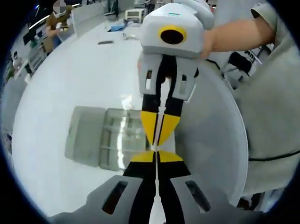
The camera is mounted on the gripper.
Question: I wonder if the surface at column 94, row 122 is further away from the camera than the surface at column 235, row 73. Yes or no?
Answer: No

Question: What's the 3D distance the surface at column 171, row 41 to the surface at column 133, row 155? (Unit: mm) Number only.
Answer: 265

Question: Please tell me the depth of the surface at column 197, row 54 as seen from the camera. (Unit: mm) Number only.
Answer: 96

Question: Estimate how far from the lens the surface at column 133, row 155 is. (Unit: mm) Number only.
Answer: 244

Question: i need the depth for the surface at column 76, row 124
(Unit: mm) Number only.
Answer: 226

